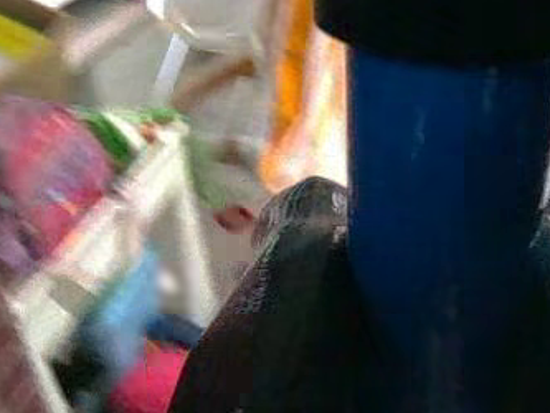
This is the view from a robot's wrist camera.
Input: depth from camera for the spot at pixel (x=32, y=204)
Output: 31.6 in
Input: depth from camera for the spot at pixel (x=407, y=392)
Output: 3.0 in
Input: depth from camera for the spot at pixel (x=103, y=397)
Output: 41.7 in
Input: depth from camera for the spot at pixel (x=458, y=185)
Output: 2.3 in
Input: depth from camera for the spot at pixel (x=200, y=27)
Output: 42.2 in
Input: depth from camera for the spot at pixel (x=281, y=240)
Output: 2.9 in
